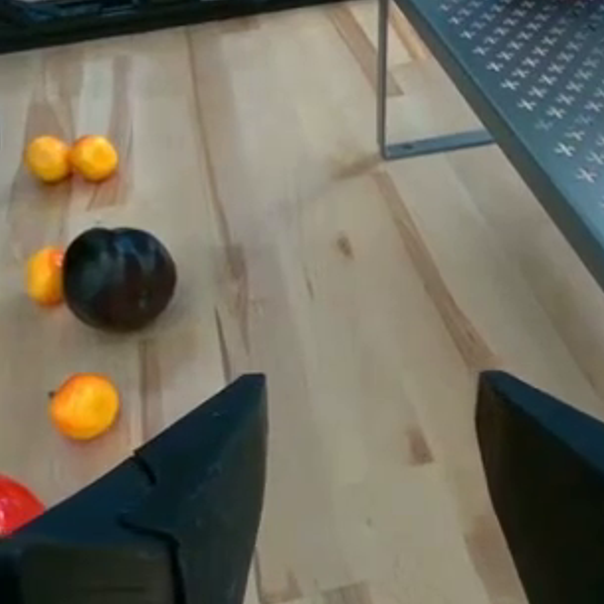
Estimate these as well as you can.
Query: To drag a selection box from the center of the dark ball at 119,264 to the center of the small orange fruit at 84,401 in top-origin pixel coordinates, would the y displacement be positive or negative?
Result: Positive.
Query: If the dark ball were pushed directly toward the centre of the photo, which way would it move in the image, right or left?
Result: Right.
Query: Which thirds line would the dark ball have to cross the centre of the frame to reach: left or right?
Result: Right.
